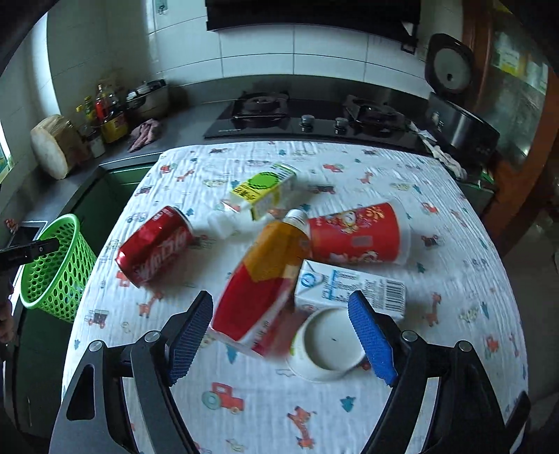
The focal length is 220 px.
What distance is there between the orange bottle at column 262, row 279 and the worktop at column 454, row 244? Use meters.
0.341 metres
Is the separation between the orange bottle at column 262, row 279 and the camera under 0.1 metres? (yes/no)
no
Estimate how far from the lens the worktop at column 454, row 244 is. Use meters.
0.287 metres
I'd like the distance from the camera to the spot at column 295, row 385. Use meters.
0.184 metres
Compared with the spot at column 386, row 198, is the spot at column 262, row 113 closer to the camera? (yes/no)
no
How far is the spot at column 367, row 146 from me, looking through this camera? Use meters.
0.494 metres
